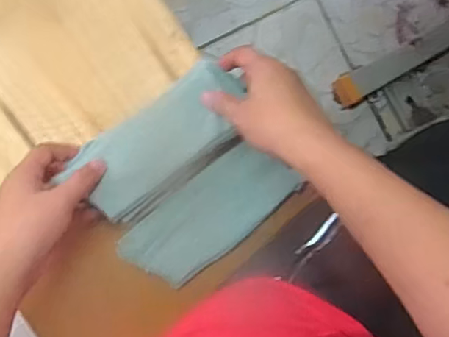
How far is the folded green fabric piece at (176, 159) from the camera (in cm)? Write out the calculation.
Edges: (89, 203), (244, 88)
Physical size: about 18.5 cm
Size in pixels = sqrt((244 - 89)^2 + (203 - 88)^2) = 193 px
Focal length: about 530 px
Distance from the camera = focal length * physical size / size in pixels = 530 * 18.5 / 193 = 50.8 cm
